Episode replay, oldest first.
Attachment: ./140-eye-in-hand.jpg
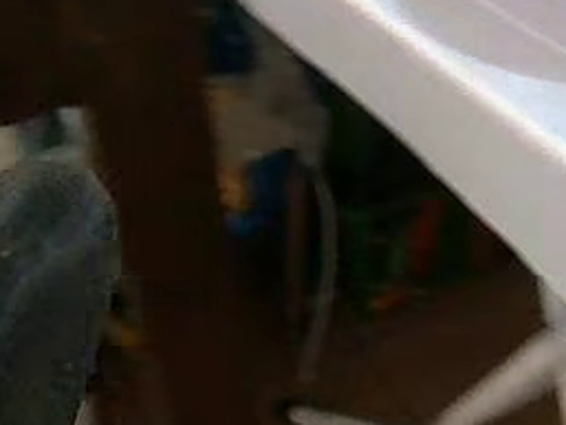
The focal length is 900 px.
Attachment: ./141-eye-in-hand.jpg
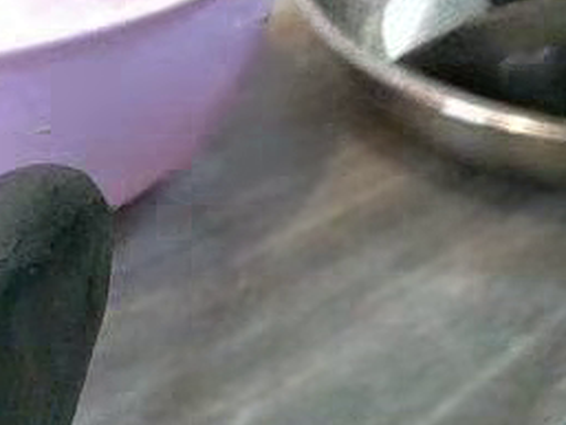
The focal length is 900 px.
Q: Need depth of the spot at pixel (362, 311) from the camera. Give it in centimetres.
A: 17.2 cm
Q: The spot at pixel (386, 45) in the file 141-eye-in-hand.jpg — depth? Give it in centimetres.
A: 25.4 cm
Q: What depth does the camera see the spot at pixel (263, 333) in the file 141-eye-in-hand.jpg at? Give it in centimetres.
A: 16.9 cm
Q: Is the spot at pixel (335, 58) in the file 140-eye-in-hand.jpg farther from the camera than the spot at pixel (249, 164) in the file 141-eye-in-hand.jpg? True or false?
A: True
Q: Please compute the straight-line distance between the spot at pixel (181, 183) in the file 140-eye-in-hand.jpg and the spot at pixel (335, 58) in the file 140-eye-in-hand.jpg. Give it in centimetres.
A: 18.0 cm
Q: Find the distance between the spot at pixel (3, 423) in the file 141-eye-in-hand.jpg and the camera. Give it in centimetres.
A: 7.2 cm
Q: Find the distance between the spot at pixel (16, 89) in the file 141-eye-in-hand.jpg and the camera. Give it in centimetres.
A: 13.4 cm
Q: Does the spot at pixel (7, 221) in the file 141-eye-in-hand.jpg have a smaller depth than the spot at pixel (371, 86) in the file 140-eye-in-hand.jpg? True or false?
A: True
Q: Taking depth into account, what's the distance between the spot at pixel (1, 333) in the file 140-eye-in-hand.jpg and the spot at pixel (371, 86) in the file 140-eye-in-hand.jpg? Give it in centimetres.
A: 23.7 cm
